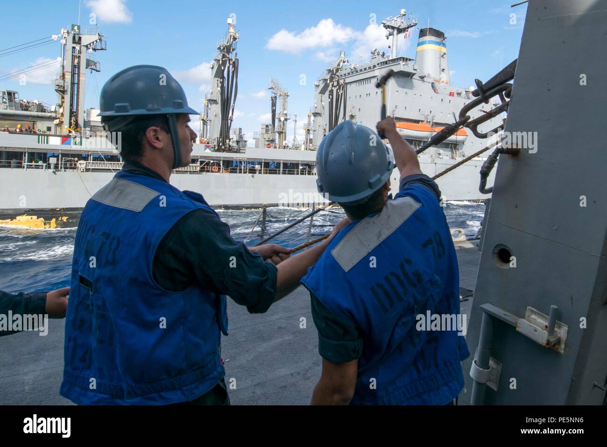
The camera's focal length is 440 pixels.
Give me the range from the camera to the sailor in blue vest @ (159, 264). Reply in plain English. I'd say 1.2 metres.
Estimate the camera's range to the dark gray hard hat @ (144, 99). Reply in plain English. Depth: 1.2 metres.
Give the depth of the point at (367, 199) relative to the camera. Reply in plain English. Roughly 1.2 metres.
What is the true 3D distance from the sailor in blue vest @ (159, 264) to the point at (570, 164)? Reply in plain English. approx 1.2 metres
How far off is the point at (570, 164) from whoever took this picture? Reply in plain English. About 1.3 metres.
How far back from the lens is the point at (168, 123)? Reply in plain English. 1.2 metres from the camera.
